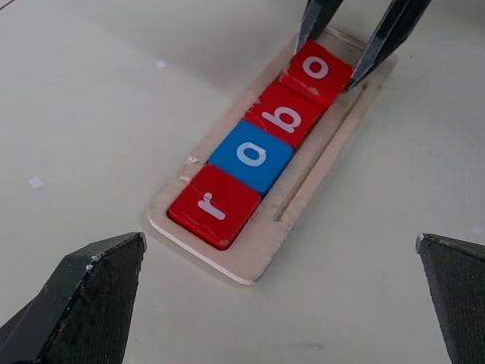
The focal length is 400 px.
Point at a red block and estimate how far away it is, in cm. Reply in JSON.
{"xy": [216, 206], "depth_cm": 17.4}
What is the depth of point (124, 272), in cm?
8.7
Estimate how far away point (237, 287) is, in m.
0.162
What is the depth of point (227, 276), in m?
0.163
